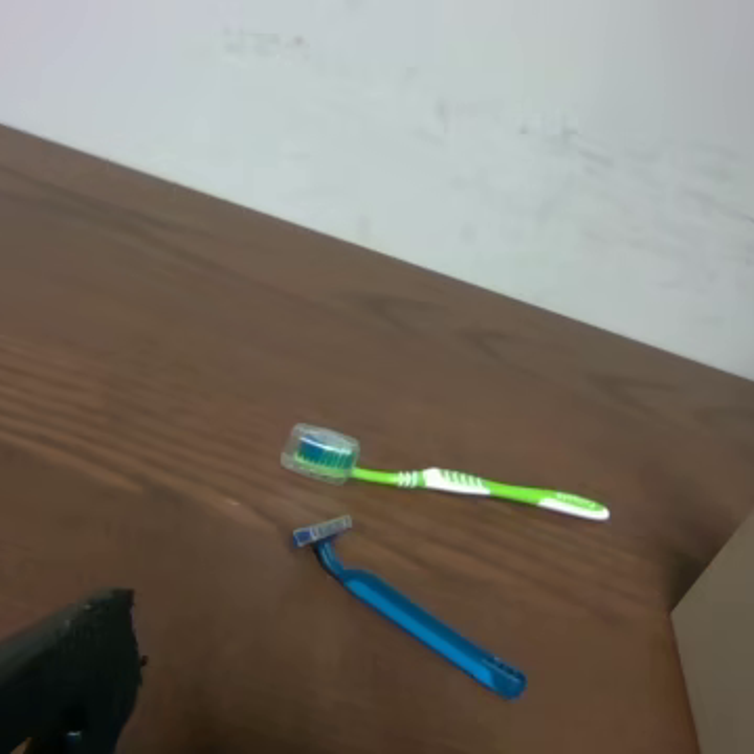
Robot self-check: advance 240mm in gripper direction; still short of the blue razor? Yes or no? No.
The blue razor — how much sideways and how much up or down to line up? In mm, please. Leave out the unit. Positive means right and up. 12, -157
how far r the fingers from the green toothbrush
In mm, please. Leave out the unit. 254
